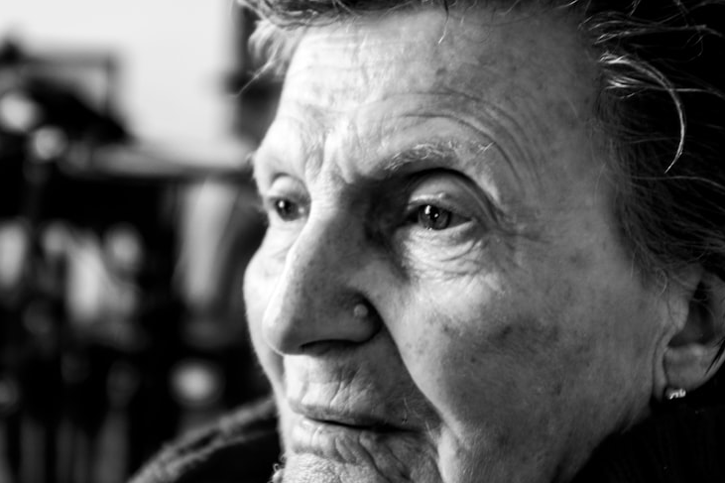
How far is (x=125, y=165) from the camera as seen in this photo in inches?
113

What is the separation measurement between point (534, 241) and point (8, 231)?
488 centimetres

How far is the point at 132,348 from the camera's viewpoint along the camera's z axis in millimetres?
3276

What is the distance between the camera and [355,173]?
0.79 m

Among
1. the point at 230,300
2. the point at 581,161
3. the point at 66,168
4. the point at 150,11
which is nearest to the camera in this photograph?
the point at 581,161

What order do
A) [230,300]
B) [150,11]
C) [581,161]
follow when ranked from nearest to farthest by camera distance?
[581,161] → [230,300] → [150,11]

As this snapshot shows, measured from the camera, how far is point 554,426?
760mm

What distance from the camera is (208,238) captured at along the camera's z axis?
19.1 feet

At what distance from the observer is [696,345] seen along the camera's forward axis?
81 cm

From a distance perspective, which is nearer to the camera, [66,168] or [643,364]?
[643,364]

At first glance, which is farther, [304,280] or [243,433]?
[243,433]

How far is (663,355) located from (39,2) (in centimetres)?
544

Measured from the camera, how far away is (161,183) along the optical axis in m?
2.90

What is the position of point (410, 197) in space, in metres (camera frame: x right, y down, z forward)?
(0.03, -0.03, 0.79)

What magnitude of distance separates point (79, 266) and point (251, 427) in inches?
190

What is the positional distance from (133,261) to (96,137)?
187cm

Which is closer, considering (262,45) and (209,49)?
(262,45)

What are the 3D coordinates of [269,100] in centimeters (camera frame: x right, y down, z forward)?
(-46, -70, 548)

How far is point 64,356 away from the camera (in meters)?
3.28

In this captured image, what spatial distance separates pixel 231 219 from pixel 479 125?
114 inches

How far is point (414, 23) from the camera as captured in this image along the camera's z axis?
791 millimetres

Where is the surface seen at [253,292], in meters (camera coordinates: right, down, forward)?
(-0.09, 0.04, 0.93)

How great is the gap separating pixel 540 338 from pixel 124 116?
5.04 metres
